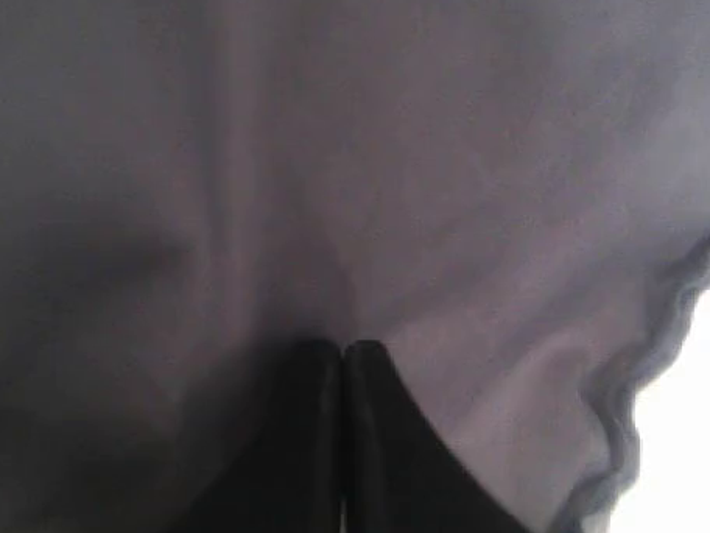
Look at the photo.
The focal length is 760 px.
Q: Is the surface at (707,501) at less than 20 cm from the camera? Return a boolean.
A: False
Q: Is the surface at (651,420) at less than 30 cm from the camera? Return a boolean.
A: True
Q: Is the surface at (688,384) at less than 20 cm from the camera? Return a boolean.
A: False
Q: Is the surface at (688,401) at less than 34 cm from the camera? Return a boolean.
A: True
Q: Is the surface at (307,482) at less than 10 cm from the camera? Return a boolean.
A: True
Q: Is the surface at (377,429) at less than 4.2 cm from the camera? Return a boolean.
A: False
